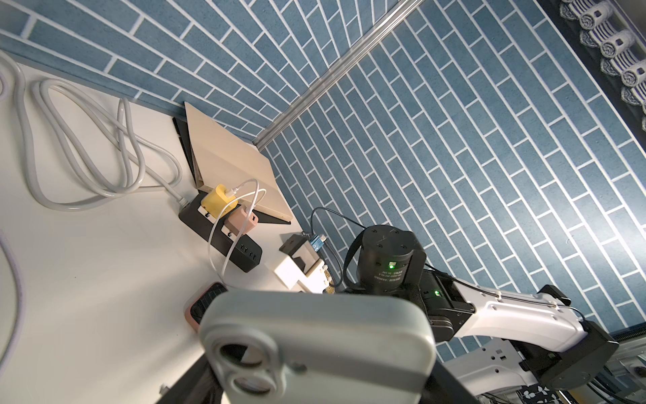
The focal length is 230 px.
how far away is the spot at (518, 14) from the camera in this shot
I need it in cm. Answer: Its depth is about 59.9 centimetres.
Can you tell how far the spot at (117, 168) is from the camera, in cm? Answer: The camera is 33.4 centimetres from the spot at (117, 168).
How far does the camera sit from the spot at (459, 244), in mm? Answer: Somewhere near 678 millimetres.
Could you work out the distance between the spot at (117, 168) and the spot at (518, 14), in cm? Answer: That's roughly 97.4 centimetres.
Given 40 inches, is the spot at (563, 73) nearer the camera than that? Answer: yes
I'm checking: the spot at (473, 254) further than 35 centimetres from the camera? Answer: yes
